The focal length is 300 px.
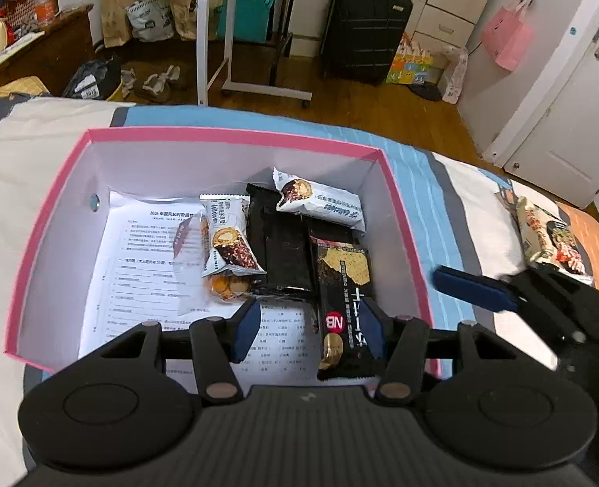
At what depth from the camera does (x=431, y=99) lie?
4.484 feet

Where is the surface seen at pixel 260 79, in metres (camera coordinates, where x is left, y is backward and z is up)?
(0.175, -1.147, 0.711)

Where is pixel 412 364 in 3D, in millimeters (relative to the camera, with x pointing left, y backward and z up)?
(-30, -71, -33)

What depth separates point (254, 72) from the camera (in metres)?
1.161

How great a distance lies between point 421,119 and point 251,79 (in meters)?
0.817

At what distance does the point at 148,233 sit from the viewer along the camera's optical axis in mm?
278

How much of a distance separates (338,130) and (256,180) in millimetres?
213

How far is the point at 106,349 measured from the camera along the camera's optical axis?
0.237 ft

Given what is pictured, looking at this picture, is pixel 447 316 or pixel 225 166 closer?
pixel 225 166

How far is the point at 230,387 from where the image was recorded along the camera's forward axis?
63 mm

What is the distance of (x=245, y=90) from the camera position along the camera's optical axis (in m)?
1.067

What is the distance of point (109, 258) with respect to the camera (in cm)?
25.5

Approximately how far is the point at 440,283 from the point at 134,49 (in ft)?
5.365

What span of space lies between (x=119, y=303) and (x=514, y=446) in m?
0.289

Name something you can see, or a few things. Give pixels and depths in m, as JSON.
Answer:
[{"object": "blue-striped bedspread", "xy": [414, 169], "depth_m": 0.401}]

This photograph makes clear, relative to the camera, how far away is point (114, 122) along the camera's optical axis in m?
0.358

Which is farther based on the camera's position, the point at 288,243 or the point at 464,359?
the point at 288,243

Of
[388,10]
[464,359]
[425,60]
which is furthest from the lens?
[425,60]
